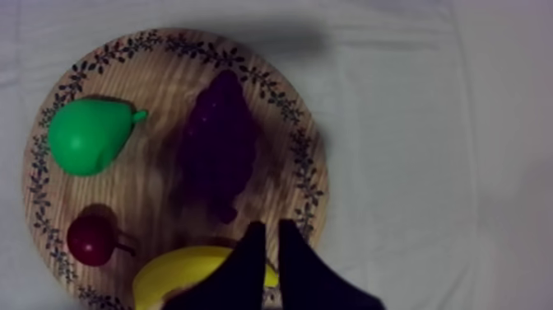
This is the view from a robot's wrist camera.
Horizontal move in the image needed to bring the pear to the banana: right.
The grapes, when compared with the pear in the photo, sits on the right.
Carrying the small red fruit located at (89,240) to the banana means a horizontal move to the right in the frame.
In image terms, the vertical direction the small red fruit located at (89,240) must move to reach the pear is up.
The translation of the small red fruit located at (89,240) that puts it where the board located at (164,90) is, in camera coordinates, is 5.4 centimeters right, 13.1 centimeters up and 5.1 centimeters forward.
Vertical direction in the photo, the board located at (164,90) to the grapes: down.
